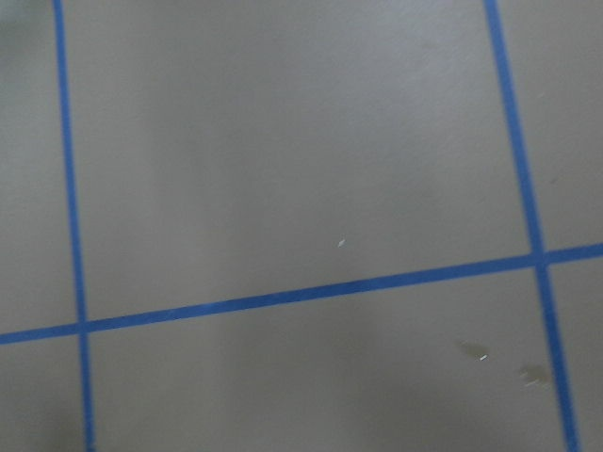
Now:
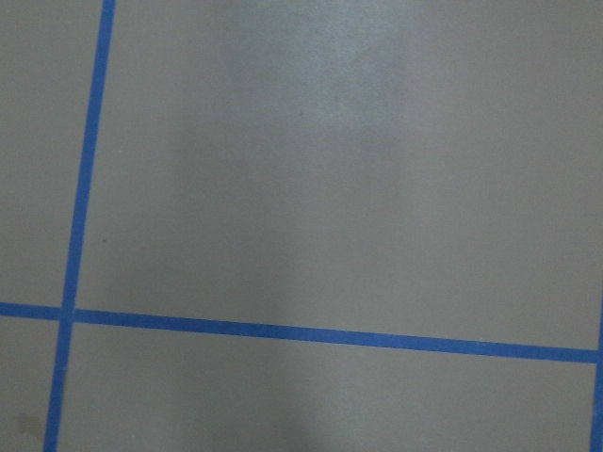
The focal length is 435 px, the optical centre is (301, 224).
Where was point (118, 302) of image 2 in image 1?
[588, 236]
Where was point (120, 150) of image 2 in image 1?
[541, 95]
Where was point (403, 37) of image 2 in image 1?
out of view
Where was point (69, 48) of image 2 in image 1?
[461, 22]
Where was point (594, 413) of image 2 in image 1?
out of view
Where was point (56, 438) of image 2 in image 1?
[567, 381]
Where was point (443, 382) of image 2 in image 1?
out of view
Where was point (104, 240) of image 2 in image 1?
[553, 181]
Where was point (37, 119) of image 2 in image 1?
[451, 91]
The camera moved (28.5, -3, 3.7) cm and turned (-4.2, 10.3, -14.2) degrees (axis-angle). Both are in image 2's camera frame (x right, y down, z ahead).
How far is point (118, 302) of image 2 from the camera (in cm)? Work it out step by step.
Match in image 1: (588, 236)
Lens distortion: small
Without the rotation = (588, 236) rotated by (4.2, -10.3, 14.2) degrees = (480, 259)
Parallax in x = 480 - 118 = 362 px
Pixels from centre = 480 - 301 = 179 px
Depth = (focal length * move right - pixels from centre * move ahead) / parallax = (435 * 28.5 - 179 * 3.7) / 362 = (12397.5 - 662.3) / 362 = 11735.2 / 362 = 32.4 cm
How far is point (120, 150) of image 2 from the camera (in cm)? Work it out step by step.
Match in image 1: (541, 95)
Lens distortion: small
Without the rotation = (541, 95) rotated by (4.2, -10.3, 14.2) degrees = (477, 122)
Parallax in x = 477 - 120 = 357 px
Pixels from centre = 477 - 301 = 176 px
Depth = (focal length * move right - pixels from centre * move ahead) / parallax = (435 * 28.5 - 176 * 3.7) / 357 = (12397.5 - 651.2) / 357 = 11746.3 / 357 = 32.9 cm
